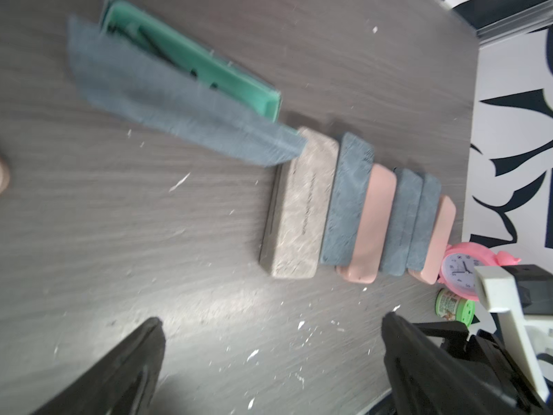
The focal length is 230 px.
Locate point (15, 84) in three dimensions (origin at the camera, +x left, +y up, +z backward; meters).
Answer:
(0.182, 0.080, -0.153)

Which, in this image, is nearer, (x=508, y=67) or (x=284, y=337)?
(x=284, y=337)

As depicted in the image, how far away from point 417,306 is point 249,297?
0.413m

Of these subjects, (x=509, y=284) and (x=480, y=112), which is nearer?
(x=509, y=284)

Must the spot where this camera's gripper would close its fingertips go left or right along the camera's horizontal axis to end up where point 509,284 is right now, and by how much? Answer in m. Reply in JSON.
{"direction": "right", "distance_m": 0.192}

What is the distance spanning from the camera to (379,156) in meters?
0.385

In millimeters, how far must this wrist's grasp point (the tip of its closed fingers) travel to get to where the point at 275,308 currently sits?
216

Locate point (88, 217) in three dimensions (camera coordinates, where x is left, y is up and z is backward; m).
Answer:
(0.153, -0.007, -0.184)

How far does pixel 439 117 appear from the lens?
48.3 cm

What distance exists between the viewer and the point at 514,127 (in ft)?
1.815

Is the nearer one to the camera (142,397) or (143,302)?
(142,397)

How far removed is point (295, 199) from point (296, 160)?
0.040 metres

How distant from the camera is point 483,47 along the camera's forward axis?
57.9 centimetres

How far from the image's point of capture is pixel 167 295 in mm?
225

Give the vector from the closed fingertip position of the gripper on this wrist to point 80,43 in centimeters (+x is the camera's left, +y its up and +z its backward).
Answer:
(9.5, 12.4, -1.3)

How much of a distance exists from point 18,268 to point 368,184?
14.44 inches

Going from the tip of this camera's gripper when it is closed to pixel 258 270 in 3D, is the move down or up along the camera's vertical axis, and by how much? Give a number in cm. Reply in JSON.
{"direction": "down", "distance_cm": 2.2}

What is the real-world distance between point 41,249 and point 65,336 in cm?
7.0

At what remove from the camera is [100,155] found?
7.24 inches

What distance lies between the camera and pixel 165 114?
158 mm

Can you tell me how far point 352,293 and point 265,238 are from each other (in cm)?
19.9

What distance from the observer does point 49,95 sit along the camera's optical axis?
163mm

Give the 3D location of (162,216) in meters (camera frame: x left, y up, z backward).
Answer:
(0.107, -0.007, -0.215)

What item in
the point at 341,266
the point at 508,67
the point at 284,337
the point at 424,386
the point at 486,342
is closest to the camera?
the point at 424,386

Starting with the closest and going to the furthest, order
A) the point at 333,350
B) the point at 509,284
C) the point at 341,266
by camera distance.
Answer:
1. the point at 509,284
2. the point at 341,266
3. the point at 333,350

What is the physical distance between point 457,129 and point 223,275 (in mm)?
592

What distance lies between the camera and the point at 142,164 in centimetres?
20.1
